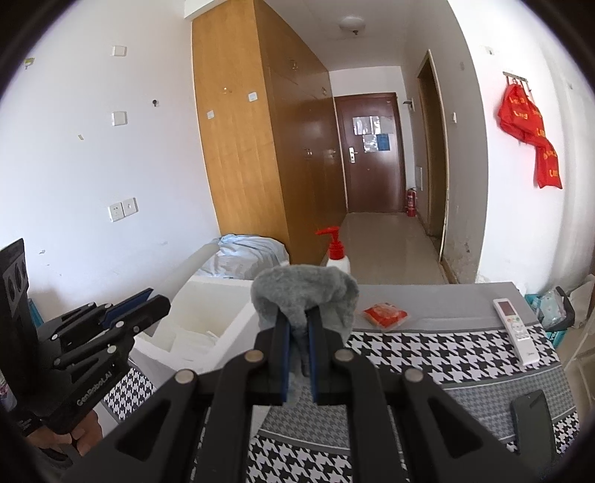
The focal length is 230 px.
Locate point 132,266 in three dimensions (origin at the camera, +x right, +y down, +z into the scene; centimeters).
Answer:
(-90.4, 7.3, 101.1)

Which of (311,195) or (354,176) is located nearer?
(311,195)

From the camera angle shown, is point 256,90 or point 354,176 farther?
point 354,176

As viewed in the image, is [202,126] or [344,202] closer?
[202,126]

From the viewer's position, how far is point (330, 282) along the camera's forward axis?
0.11 metres

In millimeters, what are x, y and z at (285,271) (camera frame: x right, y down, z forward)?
(-7, 9, 117)

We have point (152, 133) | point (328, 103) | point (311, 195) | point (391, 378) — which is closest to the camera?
point (391, 378)

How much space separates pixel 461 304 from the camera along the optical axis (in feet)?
1.31

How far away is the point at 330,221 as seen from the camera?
8.777 feet

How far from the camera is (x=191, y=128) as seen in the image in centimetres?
132.3

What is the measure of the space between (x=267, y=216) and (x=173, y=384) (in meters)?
1.51

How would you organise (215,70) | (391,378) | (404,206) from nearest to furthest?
(391,378) < (215,70) < (404,206)

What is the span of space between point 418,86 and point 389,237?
6.397ft

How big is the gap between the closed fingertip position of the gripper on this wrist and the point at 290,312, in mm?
29

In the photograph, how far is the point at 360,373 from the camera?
0.222 ft

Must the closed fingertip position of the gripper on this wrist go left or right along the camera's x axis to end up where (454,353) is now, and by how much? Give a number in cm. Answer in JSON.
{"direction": "right", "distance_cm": 26.9}

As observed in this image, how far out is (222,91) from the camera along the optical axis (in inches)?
47.85

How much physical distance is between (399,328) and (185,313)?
0.39 metres

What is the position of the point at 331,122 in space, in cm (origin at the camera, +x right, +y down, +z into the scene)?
(49.9, -191.6, 293.0)

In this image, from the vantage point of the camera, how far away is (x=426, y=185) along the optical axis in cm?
244.7

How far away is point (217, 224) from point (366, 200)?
2.72m

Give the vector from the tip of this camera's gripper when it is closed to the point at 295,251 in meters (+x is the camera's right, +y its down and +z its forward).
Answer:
(-0.021, -0.045, 1.537)

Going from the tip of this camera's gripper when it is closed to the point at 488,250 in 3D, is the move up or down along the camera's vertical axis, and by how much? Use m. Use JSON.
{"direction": "up", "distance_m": 0.048}

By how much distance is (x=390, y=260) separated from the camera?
7.082ft

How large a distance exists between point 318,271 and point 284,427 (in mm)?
265

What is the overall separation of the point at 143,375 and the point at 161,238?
3.499ft

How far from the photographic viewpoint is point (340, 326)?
0.13m
